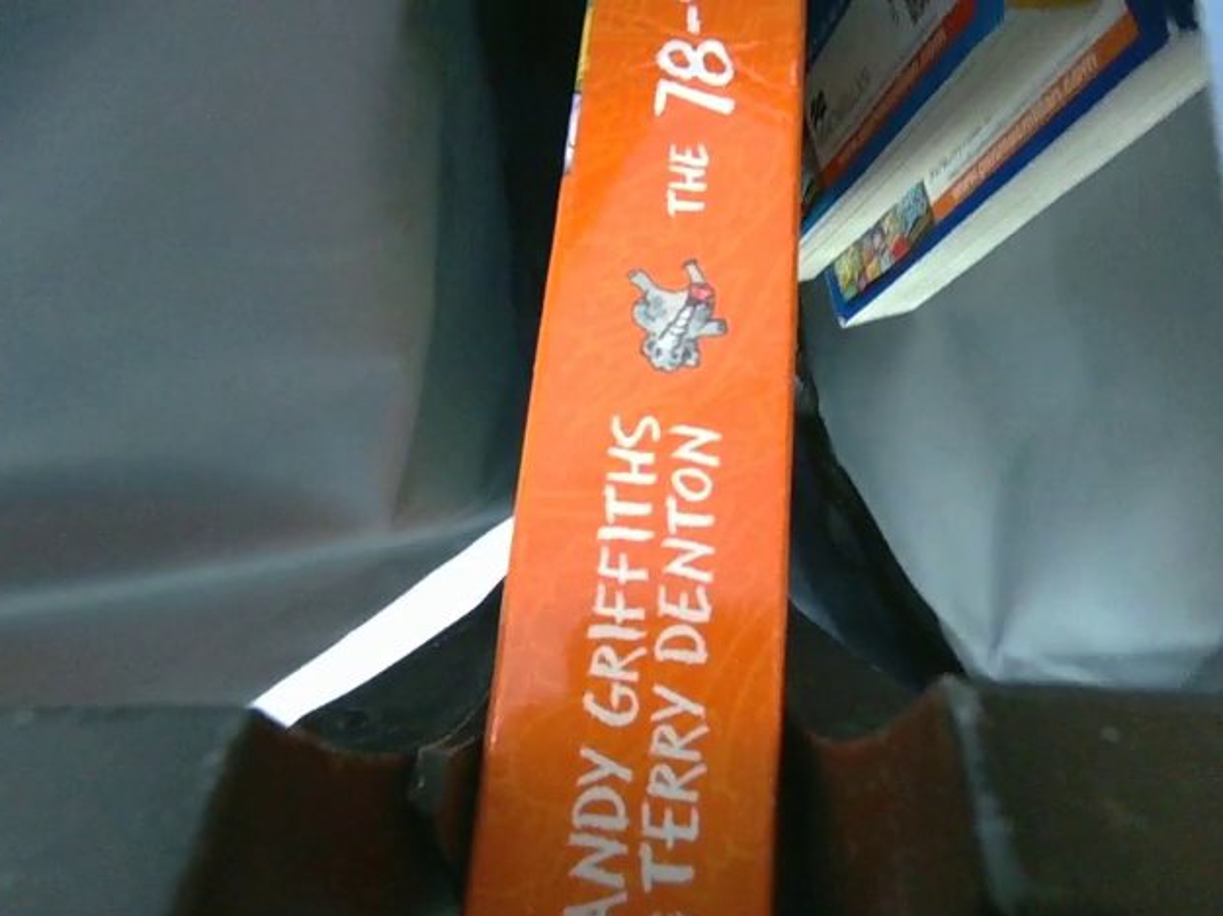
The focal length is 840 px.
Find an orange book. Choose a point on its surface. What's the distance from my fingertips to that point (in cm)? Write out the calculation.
Where the fingertips would meet: at (602, 566), depth ≈ 14.9 cm
Orange book: at (661, 491), depth ≈ 8.2 cm
Ahead = object depth - fingertip depth = 8.2 - 14.9 = -6.7 cm
Right of the fingertips ≈ 0.8 cm
Down from the fingertips ≈ -1.5 cm
Total distance = √(ahead² + right² + down²) = √((-6.7)² + 0.8² + (-1.5)²) = 6.9 cm
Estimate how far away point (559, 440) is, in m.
0.082
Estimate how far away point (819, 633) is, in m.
0.102
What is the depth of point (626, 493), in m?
0.082
